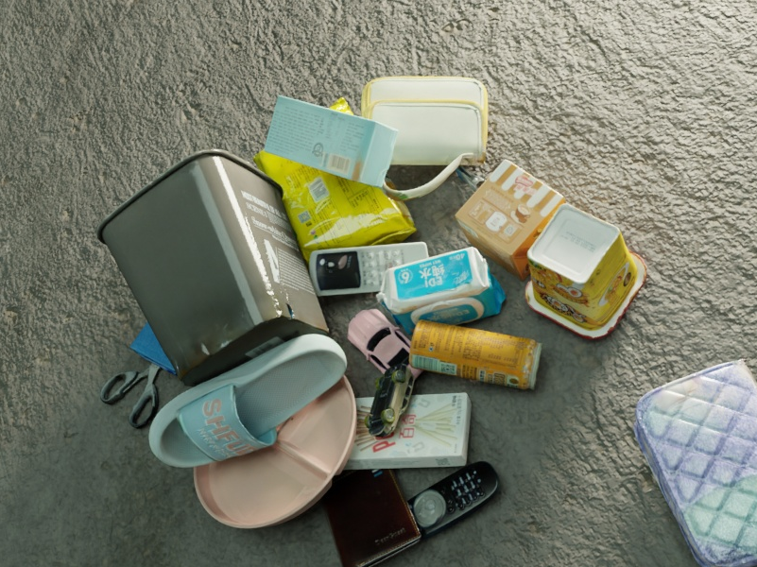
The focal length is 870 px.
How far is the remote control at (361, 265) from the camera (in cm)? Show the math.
Edge pixels: (308, 266), (428, 256)
Real span parallel to the image plane ≈ 15.0 cm
Apparent span = √((428 − 308)² + (266 − 256)²) = 120 px
Distance from the camera = focal length × real span ÷ apparent span = 870 × 15.0 ÷ 120 = 108.8 cm
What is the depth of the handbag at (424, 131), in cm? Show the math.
Edge pixels: (360, 113), (488, 113)
Real span parallel to the image plane ≈ 16.1 cm
Apparent span = 488 − 360 = 128 px
Distance from the camera = focal length × real span ÷ apparent span = 870 × 16.1 ÷ 128 = 109.4 cm
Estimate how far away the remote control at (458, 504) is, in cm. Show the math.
Edge pixels: (415, 521), (497, 473)
Real span parallel to the image plane ≈ 10.6 cm
Apparent span = √((497 − 415)² + (521 − 473)²) = 95 px
Distance from the camera = focal length × real span ÷ apparent span = 870 × 10.6 ÷ 95 = 97.1 cm
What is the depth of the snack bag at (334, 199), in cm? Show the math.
Edge pixels: (257, 167), (412, 218)
Real span parallel to the image plane ≈ 21.7 cm
Apparent span = √((412 − 257)² + (218 − 167)²) = 163 px
Distance from the camera = focal length × real span ÷ apparent span = 870 × 21.7 ÷ 163 = 115.8 cm
